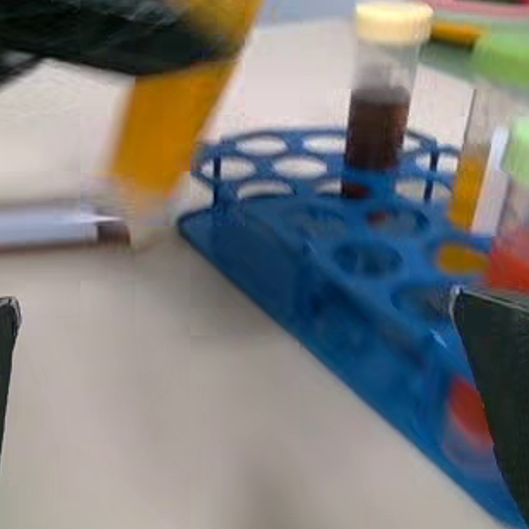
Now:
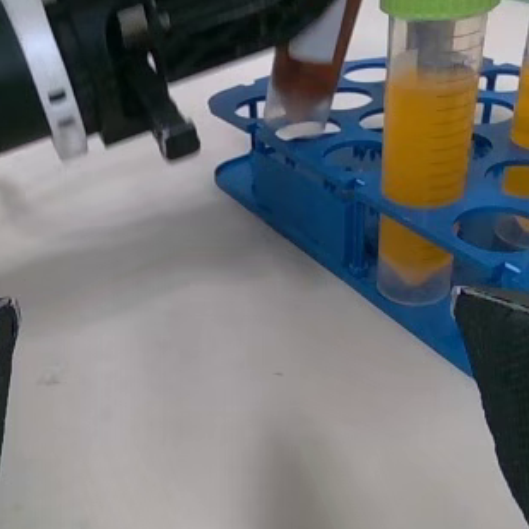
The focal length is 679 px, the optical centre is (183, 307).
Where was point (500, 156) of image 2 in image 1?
[437, 234]
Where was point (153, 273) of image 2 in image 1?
[114, 313]
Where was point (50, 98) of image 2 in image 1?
moved
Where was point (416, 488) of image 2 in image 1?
out of view
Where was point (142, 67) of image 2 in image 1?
moved
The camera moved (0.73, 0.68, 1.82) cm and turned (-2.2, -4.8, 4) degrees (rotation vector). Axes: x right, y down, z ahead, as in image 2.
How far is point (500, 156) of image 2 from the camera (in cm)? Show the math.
Match in image 1: (437, 234)
Lens distortion: small
Corrected for the turn = (437, 234) rotated by (2.2, 4.8, -4) degrees = (499, 184)
Parallax in y = 184 - 156 = 28 px
Pixels from centre = 184 - 307 = -123 px
Depth = (focal length × move down - pixels from centre × move ahead) / parallax = (679 × 0.68 - (-123) × 1.82) / 28 = (461.72 - (-223.86)) / 28 = 685.58 / 28 = 24.5 cm
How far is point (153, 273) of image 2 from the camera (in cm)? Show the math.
Match in image 1: (114, 313)
Lens distortion: small
Corrected for the turn = (114, 313) rotated by (2.2, 4.8, -4) degrees = (171, 290)
Parallax in x = 171 - 153 = 18 px
Pixels from centre = 171 - 183 = -12 px
Depth = (focal length × move right - pixels from centre × move ahead) / parallax = (679 × 0.73 - (-12) × 1.82) / 18 = (495.67 - (-21.84)) / 18 = 517.51 / 18 = 28.8 cm
